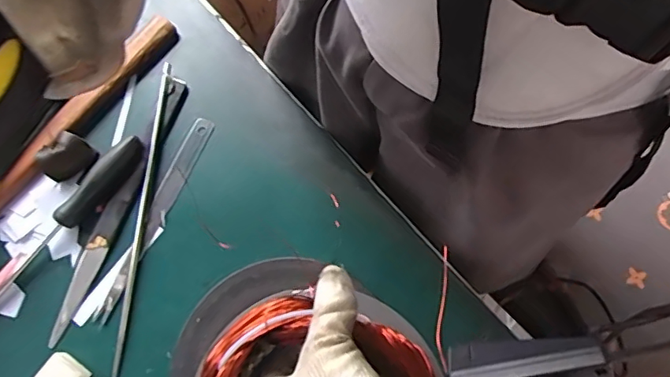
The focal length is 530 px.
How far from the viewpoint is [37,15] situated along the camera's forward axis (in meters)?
0.170

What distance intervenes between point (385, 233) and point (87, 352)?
0.944 feet

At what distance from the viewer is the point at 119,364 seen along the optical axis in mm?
470

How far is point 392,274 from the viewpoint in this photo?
1.576 ft

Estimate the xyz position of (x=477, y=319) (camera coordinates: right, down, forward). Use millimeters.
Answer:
(120, 110, 448)

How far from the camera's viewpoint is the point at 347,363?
25.1cm

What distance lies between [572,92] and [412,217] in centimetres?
25.2

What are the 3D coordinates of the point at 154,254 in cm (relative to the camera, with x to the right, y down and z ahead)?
(-16.8, 6.1, 49.4)

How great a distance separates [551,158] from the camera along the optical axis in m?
0.379

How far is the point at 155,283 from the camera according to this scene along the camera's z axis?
0.485m

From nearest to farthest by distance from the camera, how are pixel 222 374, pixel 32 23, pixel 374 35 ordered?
pixel 32 23 < pixel 222 374 < pixel 374 35

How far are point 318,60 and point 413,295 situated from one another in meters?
0.217

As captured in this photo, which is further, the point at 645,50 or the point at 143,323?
the point at 143,323

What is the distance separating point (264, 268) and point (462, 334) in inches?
7.09

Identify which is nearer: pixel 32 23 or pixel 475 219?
pixel 32 23

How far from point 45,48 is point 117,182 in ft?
1.170

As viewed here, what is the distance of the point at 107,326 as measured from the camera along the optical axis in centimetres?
47.8

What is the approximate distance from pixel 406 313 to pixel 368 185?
0.131 m

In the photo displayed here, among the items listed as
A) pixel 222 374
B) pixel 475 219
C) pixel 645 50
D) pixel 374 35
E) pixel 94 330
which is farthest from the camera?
pixel 94 330

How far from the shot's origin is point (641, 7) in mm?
244

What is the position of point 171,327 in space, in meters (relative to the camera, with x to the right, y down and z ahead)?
(-0.146, 0.125, 0.476)

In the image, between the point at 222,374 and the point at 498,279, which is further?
the point at 498,279

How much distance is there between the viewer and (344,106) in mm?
480
